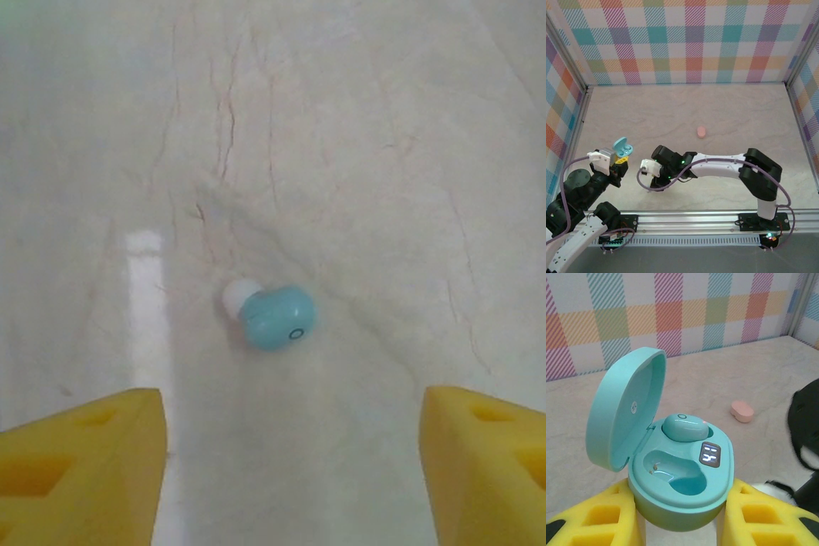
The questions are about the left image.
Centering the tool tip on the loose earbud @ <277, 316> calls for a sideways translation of 0.003 m to the left.
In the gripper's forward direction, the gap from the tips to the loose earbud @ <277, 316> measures 0.056 m.
